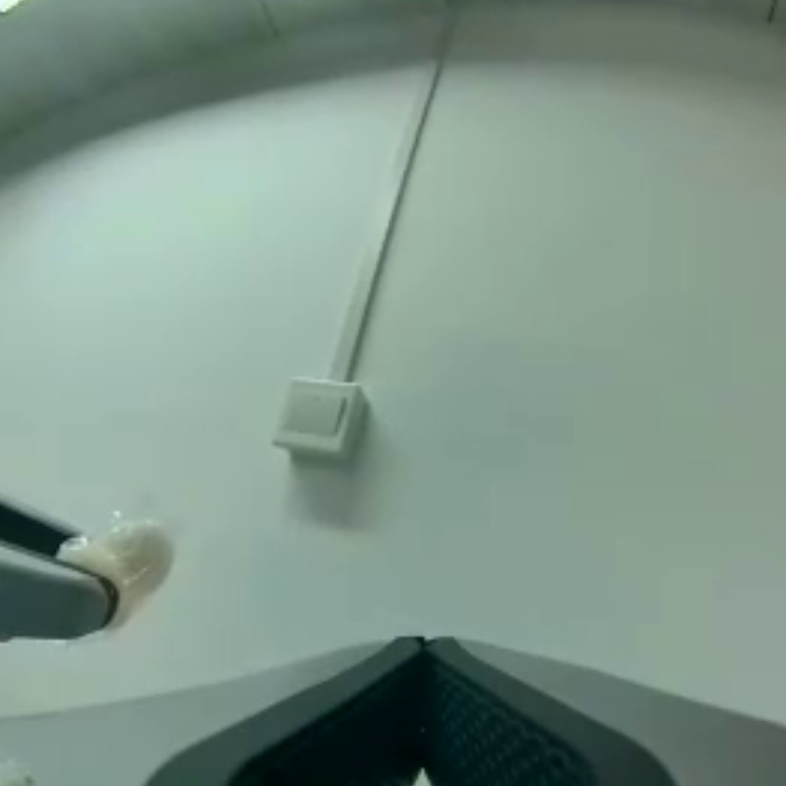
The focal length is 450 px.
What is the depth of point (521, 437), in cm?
49.1
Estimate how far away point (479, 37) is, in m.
0.850
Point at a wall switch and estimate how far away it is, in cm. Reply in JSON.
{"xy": [327, 413], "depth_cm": 49.1}
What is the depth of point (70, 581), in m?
0.131
